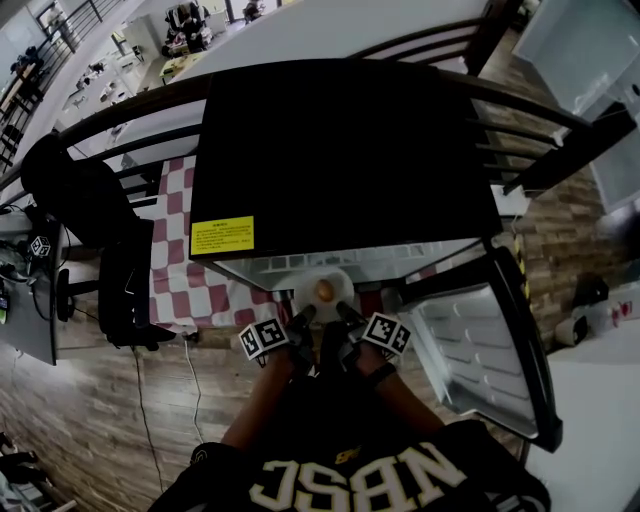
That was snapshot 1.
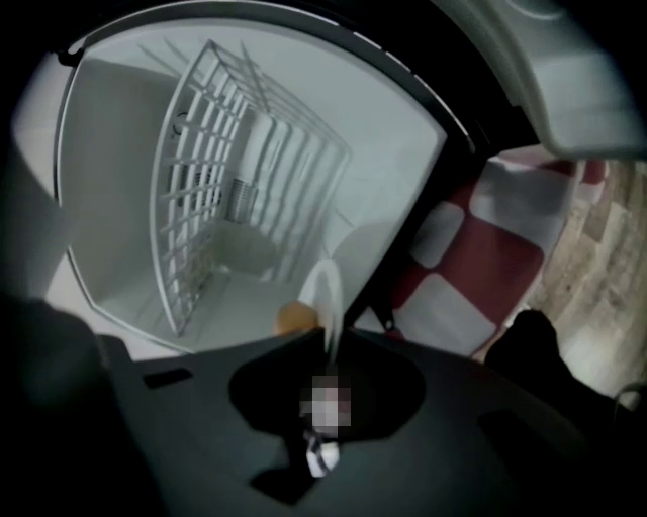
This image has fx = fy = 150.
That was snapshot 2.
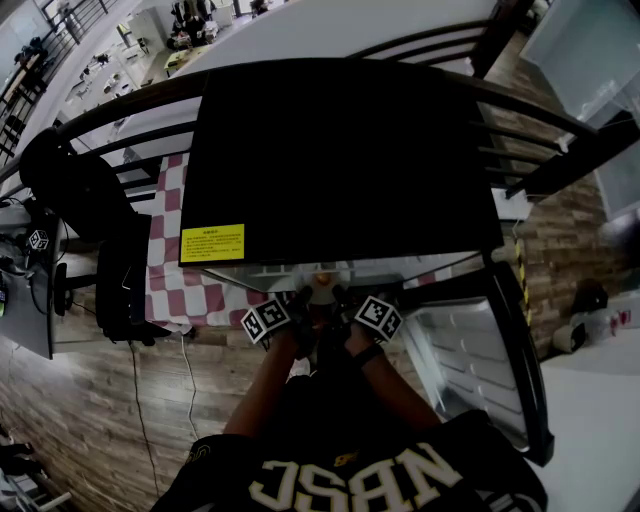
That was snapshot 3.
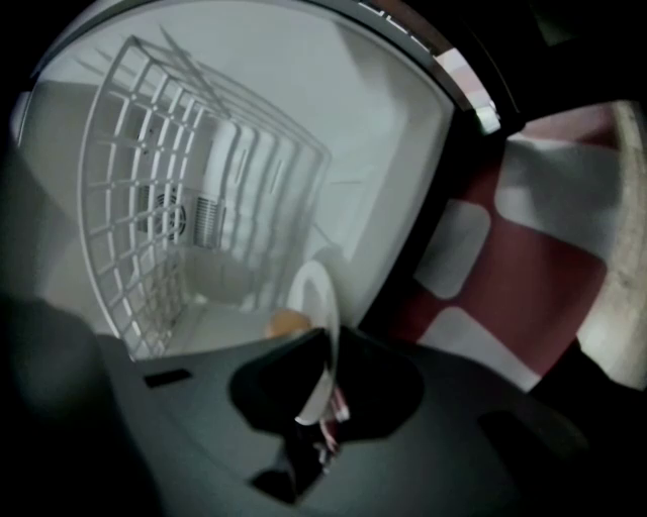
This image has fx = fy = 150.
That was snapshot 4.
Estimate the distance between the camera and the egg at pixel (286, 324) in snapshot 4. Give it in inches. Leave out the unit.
5.5

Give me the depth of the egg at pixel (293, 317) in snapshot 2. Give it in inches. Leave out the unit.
5.6

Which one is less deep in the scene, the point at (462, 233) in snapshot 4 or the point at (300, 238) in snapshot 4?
point at (462, 233) in snapshot 4

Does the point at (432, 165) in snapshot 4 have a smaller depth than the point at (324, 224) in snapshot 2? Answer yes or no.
yes

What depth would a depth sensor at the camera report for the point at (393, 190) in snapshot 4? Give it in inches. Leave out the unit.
3.4

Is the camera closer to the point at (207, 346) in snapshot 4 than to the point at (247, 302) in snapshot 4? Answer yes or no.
yes

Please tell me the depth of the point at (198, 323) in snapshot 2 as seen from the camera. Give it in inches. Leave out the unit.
7.8

